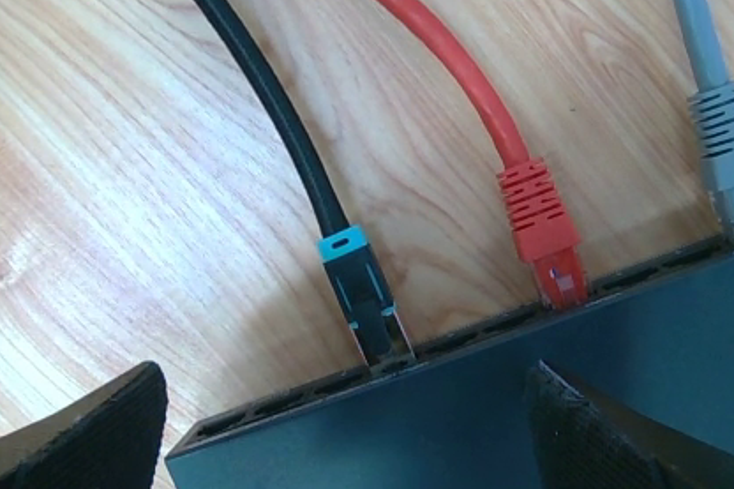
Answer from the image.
(1) How far ahead of the fingertips, along the gripper's axis, is the red plug near (544, 230)? [cm]
Solution: 2.7 cm
(2) Where's the red plug near (544, 230) relative to the claw, left or right?
Solution: right
